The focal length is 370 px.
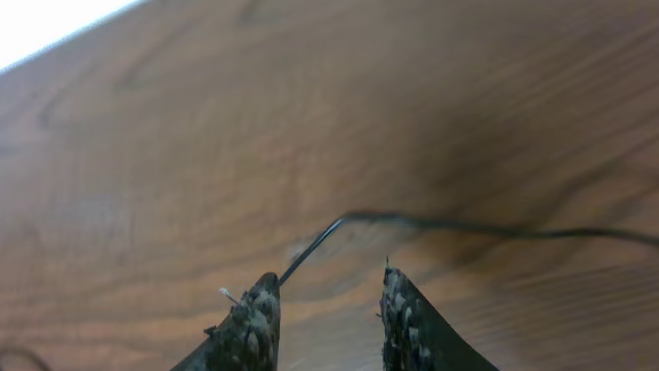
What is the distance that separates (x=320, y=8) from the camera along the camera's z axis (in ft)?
0.95

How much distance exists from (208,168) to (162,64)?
12.9cm

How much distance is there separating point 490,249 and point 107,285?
0.27 m

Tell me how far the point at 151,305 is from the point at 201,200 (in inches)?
3.15

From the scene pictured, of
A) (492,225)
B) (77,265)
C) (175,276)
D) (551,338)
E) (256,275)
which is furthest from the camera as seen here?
(77,265)

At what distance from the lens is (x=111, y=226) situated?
0.29 m

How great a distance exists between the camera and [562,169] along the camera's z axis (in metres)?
0.20

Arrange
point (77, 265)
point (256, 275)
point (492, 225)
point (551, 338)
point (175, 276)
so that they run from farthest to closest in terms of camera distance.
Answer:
point (77, 265) > point (175, 276) > point (256, 275) > point (492, 225) > point (551, 338)

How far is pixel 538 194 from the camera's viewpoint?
19.7 centimetres

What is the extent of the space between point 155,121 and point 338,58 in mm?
166

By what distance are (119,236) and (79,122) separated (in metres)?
0.14

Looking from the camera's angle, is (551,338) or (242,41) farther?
(242,41)

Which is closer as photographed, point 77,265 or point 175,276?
point 175,276

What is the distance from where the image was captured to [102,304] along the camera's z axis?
27.2 cm

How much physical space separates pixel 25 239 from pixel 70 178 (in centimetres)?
6.5

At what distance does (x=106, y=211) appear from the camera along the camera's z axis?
11.82 inches

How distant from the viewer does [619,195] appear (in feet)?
0.60

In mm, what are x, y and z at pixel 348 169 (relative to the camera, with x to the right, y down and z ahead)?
(12, -10, 239)

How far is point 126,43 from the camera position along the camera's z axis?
0.36 m

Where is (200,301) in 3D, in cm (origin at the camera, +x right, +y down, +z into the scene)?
(-8.5, 7.7, 24.4)

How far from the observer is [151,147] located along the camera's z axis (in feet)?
1.00

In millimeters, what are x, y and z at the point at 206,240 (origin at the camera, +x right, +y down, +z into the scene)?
(-86, 38, 258)

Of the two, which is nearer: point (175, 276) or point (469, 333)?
point (469, 333)
